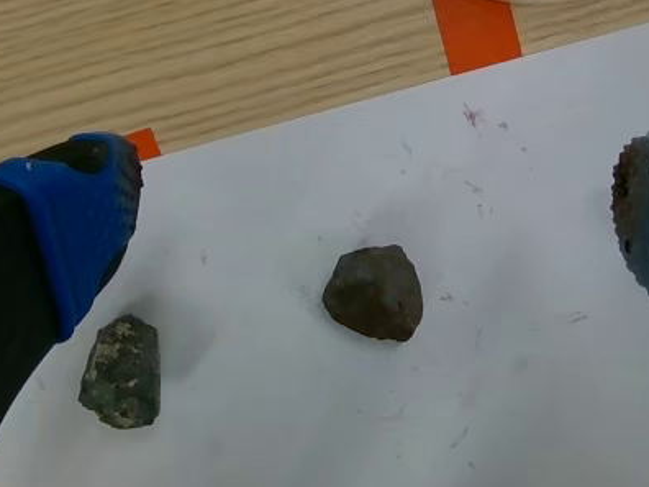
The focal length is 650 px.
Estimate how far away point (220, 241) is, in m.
0.178
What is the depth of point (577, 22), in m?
0.172
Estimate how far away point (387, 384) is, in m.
0.180
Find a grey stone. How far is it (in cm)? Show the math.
Location: (118, 392)
Opposite edges: (119, 318), (119, 428)
Apparent size = 428 - 318 = 110 px
Physical size ≈ 2.8 cm
Distance = focal length * physical size / apparent size = 650 * 2.8 / 110 = 16.5 cm
